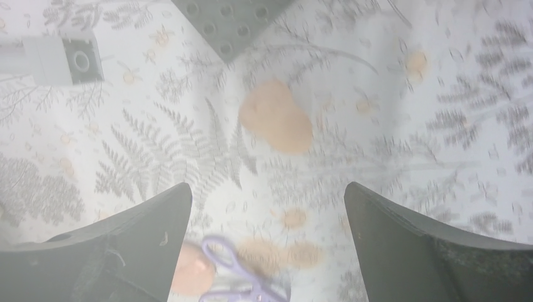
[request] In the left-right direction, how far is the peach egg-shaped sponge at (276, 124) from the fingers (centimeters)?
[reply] 0.6 cm to the right
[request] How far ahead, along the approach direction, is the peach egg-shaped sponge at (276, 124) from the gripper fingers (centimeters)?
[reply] 4.2 cm
